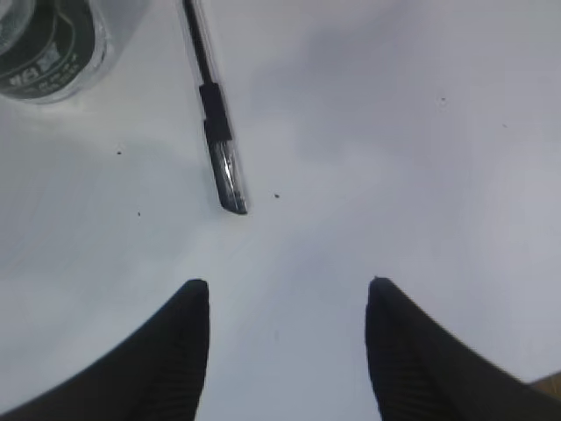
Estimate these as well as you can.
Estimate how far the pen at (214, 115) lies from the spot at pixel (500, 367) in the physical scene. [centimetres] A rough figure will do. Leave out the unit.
21
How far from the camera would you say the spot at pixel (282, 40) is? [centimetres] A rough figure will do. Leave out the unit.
22
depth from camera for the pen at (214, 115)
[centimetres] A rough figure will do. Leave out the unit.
22
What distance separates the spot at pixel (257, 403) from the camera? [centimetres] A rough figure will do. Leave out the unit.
23
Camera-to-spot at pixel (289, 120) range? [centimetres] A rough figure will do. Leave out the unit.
23
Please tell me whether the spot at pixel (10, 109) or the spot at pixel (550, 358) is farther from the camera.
spot at pixel (550, 358)
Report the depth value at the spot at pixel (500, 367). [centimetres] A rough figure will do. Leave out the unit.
25
